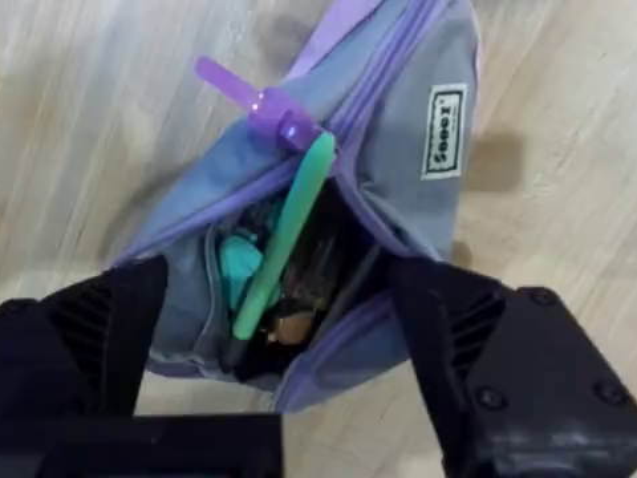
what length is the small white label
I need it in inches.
1.5 inches

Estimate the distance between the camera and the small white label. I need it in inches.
8.0 inches

